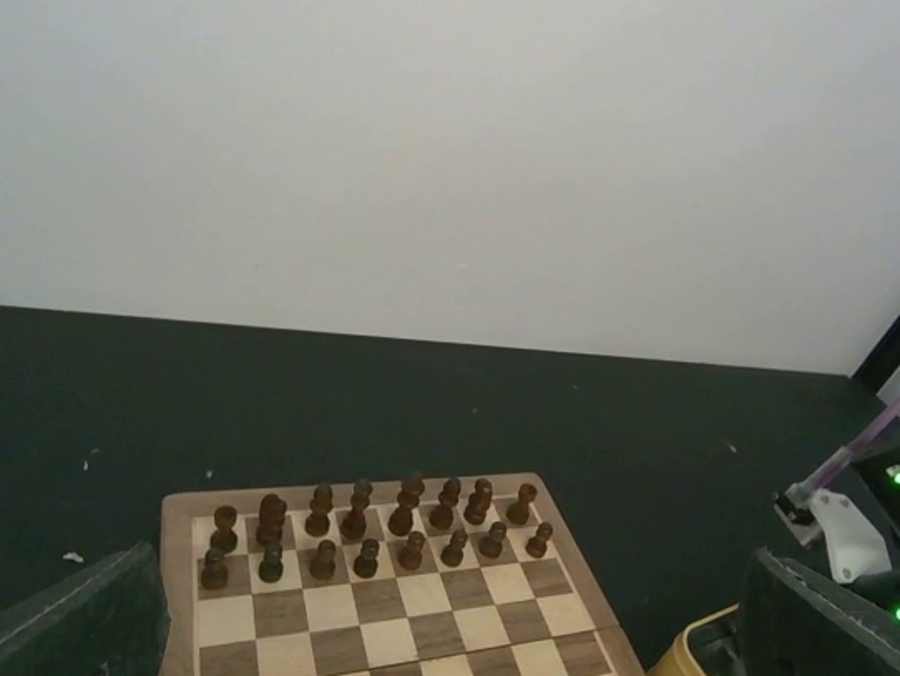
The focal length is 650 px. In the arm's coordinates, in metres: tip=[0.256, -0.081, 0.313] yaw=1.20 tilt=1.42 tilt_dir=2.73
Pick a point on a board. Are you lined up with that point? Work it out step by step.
Board: pixel (502, 656)
Going straight down, the gripper lands: below the picture
Error right in the picture ~ 0.100 m
Error up in the picture ~ 0.168 m
Picture right, in the arm's axes = (cos(yaw), sin(yaw)) = (cos(1.20), sin(1.20)) = (0.362, 0.932)
Picture up, in the arm's axes = (-sin(yaw), cos(yaw)) = (-0.932, 0.362)
Move = error right * picture right + error up * picture up = 0.100 * (0.362, 0.932) + 0.168 * (-0.932, 0.362) = (-0.120, 0.154) m
Target = tip + move = (0.256, -0.081) + (-0.120, 0.154) = (0.136, 0.073) m
Length of the move = sqrt((-0.120)**2 + 0.154**2) = 0.195 m
Lined up (within 0.02 m)? 0.195 >= 0.02, so no
